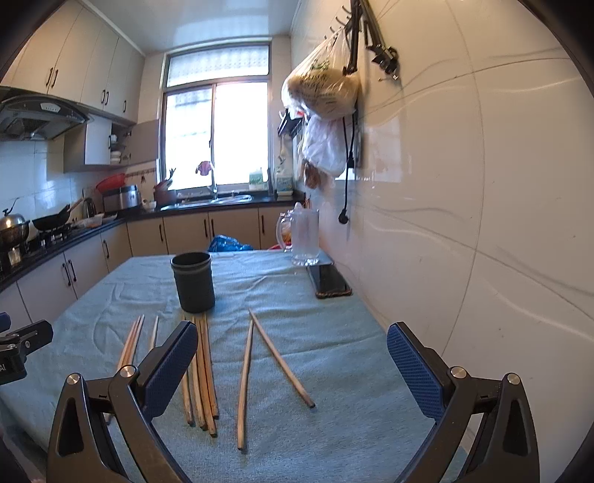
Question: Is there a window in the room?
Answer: Yes, there is.

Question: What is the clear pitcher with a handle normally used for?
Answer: It is used for holding and pouring drinks such as water.

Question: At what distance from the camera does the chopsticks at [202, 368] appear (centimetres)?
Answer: Approx. 27 cm.

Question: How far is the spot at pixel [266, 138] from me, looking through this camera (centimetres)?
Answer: Approx. 203 cm.

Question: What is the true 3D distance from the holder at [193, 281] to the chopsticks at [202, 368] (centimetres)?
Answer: Approx. 17 cm.

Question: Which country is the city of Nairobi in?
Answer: Kenya

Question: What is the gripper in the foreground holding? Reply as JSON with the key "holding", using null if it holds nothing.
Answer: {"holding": null}

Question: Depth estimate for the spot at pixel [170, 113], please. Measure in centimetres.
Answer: Approx. 178 cm.

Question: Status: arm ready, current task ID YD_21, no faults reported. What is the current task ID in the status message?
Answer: YD_21

